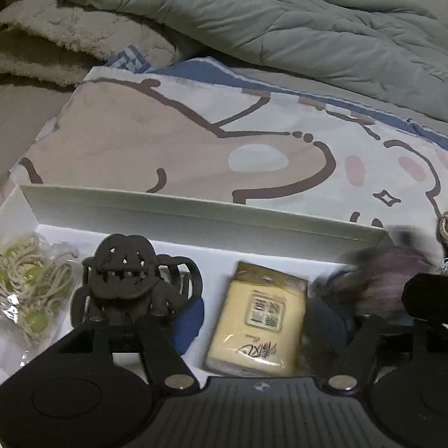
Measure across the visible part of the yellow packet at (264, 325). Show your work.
Physical size ≈ 5.1 cm
Edge pixels: (220, 314), (300, 334)
Apparent size = sqrt((300 - 220)^2 + (334 - 314)^2) = 82 px
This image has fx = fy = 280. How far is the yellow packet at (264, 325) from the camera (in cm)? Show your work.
Depth = focal length * physical size / apparent size = 280 * 5.1 / 82 = 17.4 cm
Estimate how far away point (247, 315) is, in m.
0.165
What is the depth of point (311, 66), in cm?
46.3
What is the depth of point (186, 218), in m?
0.198
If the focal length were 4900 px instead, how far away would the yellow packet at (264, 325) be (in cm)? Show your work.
Depth = focal length * physical size / apparent size = 4900 * 5.1 / 82 = 304.8 cm
